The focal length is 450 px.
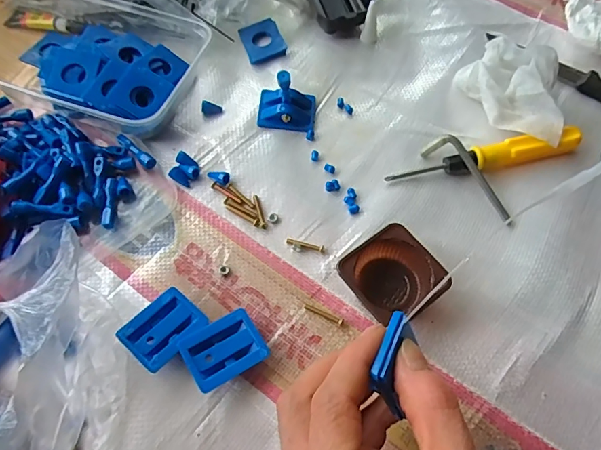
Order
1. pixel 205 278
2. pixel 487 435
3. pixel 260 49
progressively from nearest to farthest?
pixel 487 435 < pixel 205 278 < pixel 260 49

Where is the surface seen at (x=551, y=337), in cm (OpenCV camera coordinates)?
(15.6, 7.0, 27.8)

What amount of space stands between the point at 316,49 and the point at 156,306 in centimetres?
25.5

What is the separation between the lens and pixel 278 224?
0.32 metres

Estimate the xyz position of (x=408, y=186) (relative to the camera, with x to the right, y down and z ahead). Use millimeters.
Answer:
(79, -29, 326)

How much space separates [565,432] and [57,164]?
0.36 meters

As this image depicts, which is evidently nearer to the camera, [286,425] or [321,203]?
[286,425]

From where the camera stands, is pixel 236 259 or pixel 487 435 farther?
pixel 236 259

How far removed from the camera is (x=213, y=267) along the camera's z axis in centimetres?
29.9

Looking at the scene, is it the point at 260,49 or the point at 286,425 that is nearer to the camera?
the point at 286,425

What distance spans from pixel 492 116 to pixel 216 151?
20.9 centimetres

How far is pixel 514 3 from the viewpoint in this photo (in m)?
0.42

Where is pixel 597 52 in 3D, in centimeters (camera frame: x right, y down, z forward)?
(25.2, -14.7, 37.9)

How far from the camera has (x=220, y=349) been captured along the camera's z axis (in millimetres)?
264

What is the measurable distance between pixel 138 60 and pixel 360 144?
7.46 inches

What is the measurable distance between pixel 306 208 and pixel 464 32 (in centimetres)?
22.6

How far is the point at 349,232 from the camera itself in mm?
312

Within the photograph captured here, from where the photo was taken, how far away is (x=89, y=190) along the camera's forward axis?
1.038 feet

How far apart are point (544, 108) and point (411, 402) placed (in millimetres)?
254

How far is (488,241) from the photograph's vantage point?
0.31 meters

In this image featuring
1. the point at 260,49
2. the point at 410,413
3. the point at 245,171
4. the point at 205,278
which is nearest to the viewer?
the point at 410,413

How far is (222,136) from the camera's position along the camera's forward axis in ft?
1.14

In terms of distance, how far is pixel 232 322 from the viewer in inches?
10.71
